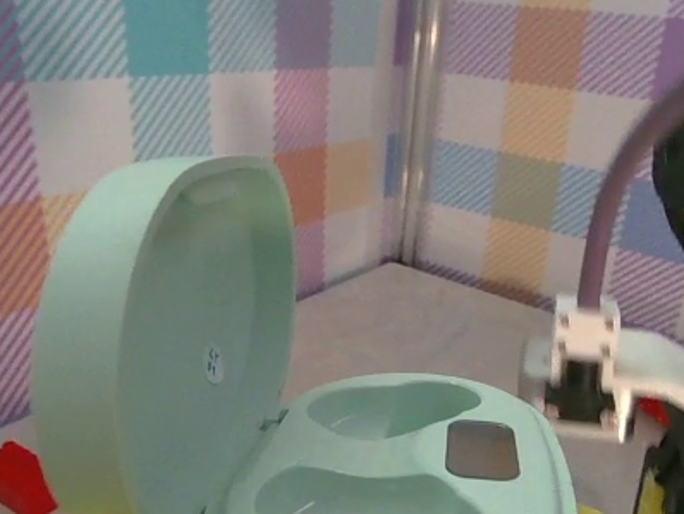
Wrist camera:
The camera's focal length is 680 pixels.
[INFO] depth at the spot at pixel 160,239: 7.0 cm.
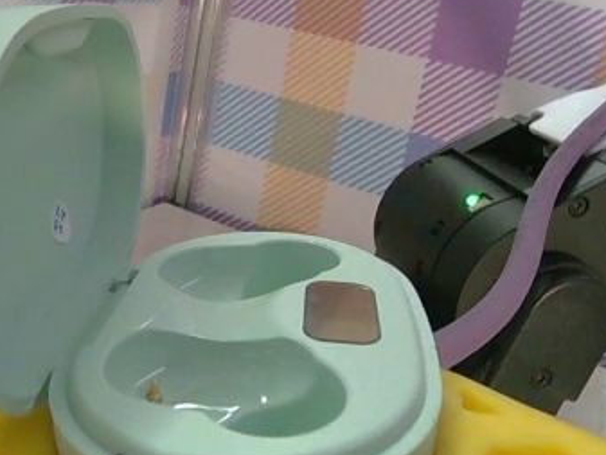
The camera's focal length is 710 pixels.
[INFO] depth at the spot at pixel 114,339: 7.7 cm.
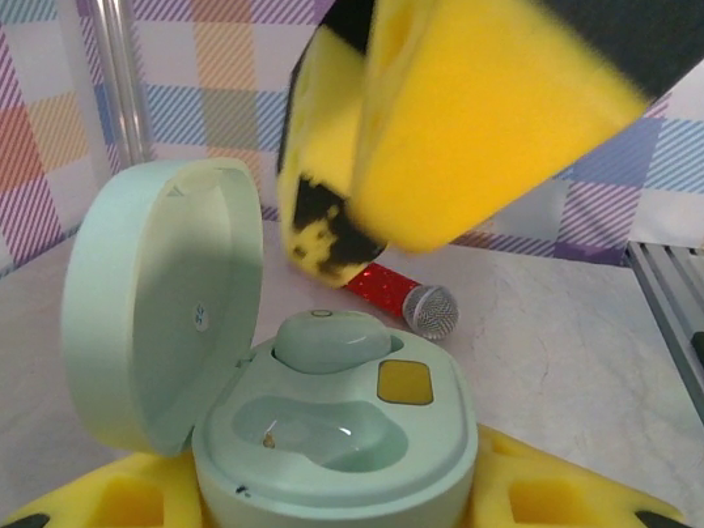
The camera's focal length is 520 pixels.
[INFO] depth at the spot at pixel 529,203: 70.7 cm.
